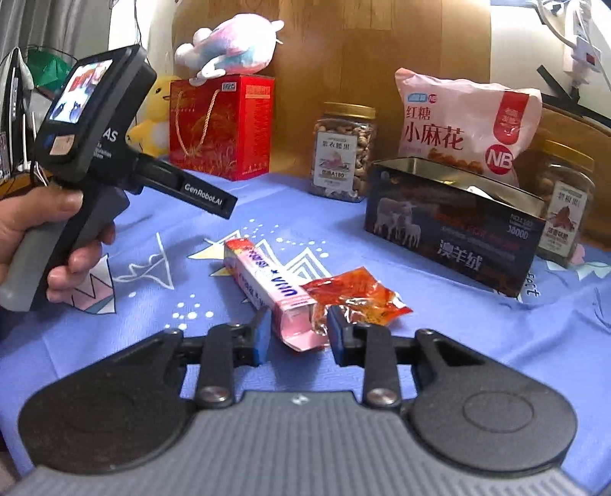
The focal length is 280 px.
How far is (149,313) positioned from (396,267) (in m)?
0.217

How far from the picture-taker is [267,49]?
17.02 inches

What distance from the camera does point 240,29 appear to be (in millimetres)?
381

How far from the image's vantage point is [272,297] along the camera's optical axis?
150mm

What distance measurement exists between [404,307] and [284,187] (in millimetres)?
340

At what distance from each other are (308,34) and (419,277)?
493mm

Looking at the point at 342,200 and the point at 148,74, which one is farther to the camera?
the point at 342,200

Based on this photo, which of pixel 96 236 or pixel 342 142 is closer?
pixel 96 236

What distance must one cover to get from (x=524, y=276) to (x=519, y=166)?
22.6 cm

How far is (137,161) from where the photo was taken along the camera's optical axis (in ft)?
0.501

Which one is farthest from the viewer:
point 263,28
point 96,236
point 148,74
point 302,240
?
point 263,28

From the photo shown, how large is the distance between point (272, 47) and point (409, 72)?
0.844 feet

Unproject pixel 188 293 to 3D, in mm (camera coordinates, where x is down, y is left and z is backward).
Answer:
(38, 86, -211)

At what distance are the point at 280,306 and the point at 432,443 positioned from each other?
0.109 m

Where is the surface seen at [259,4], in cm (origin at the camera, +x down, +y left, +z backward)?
(-53.0, 8.5, -45.1)

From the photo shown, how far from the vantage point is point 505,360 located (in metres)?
0.145

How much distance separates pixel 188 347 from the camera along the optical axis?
84mm

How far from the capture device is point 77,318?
16.8cm

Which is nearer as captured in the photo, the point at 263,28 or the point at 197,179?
the point at 197,179

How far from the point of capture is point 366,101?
45.4 cm

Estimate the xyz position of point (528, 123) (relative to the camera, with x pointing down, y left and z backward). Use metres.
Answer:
(-0.179, -0.334, -0.281)

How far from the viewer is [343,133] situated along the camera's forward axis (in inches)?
16.23

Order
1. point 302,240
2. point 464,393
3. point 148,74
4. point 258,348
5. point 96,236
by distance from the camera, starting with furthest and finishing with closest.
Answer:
point 302,240
point 96,236
point 148,74
point 258,348
point 464,393
